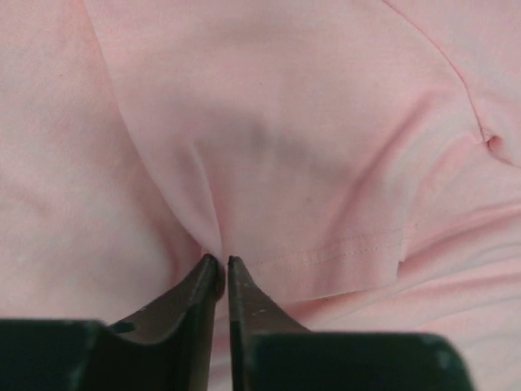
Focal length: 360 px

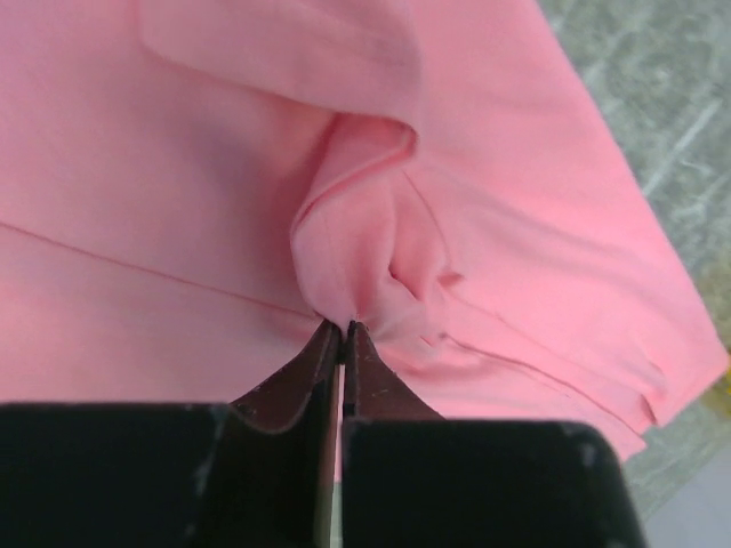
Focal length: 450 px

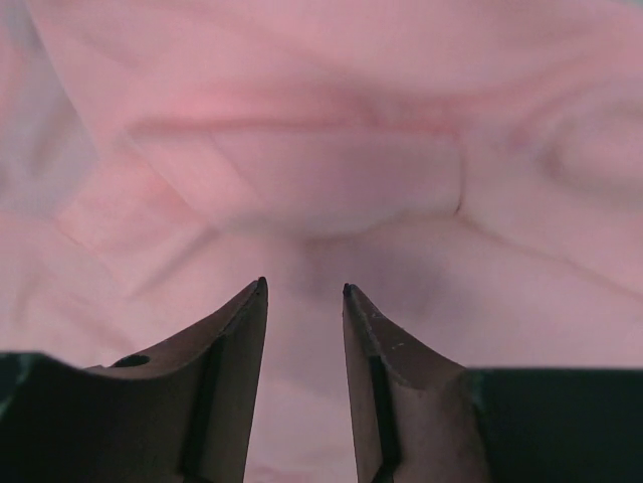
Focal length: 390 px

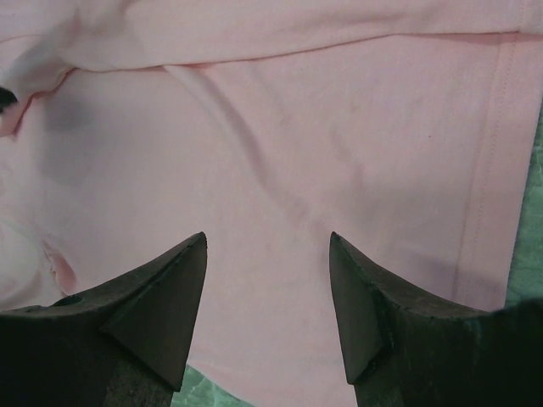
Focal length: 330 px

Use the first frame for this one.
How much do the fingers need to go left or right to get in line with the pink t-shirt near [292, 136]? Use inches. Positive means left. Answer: -1.2
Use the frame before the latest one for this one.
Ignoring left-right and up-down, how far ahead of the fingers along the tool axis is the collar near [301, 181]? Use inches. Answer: 2.0
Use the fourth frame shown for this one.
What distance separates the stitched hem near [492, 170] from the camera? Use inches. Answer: 6.8
